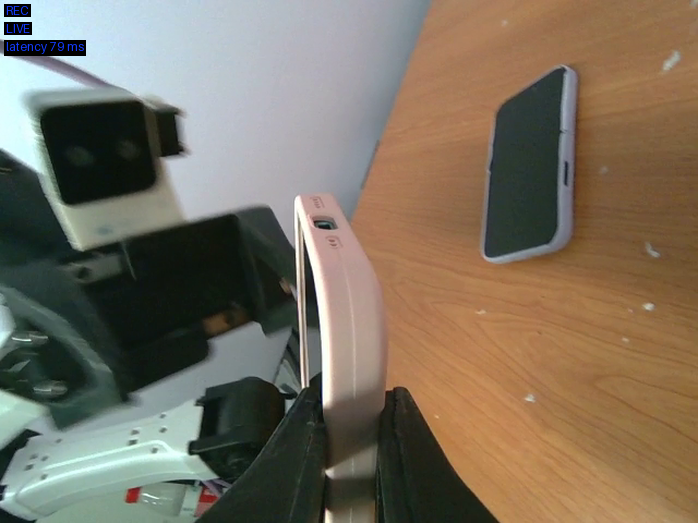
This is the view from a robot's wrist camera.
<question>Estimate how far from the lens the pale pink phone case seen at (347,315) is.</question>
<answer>3.0 inches.</answer>
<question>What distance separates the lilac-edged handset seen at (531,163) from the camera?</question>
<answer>12.5 inches.</answer>
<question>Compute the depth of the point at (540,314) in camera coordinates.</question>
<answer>11.3 inches.</answer>
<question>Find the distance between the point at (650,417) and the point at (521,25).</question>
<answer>14.3 inches.</answer>
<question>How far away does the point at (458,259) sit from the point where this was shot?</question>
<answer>15.2 inches.</answer>
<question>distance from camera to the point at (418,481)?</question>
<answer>2.2 inches.</answer>
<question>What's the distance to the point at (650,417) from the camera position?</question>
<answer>8.2 inches.</answer>
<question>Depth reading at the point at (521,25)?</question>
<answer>16.0 inches.</answer>
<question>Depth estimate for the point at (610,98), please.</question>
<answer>11.3 inches.</answer>
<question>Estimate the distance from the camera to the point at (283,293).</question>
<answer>8.3 inches.</answer>
